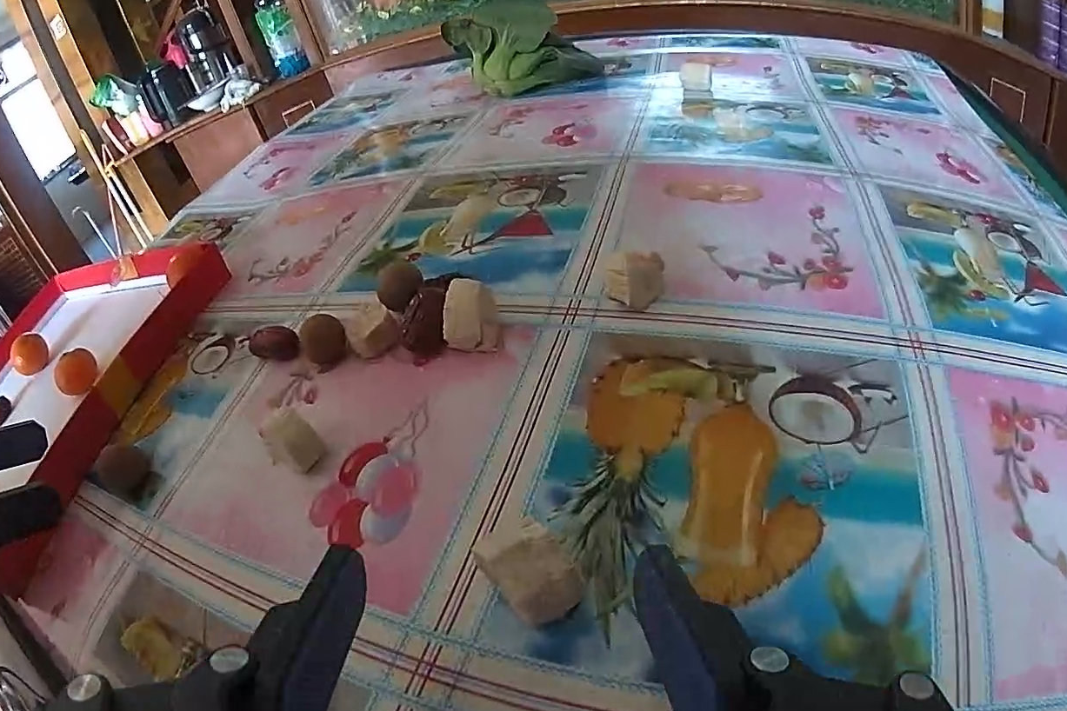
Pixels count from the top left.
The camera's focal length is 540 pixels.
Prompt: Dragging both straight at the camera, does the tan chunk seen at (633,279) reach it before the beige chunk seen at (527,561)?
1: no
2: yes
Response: 1

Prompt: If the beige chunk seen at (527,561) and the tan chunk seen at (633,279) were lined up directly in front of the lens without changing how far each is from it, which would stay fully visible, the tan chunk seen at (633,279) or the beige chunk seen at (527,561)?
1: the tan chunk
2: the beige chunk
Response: 2

